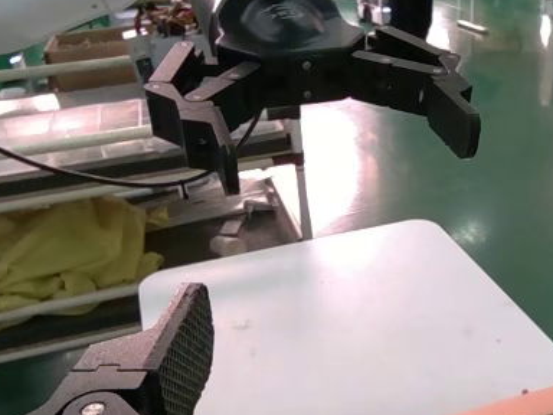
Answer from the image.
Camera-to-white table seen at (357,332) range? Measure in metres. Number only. 0.89
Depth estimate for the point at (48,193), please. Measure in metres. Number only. 1.25
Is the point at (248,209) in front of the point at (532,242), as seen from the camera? Yep.
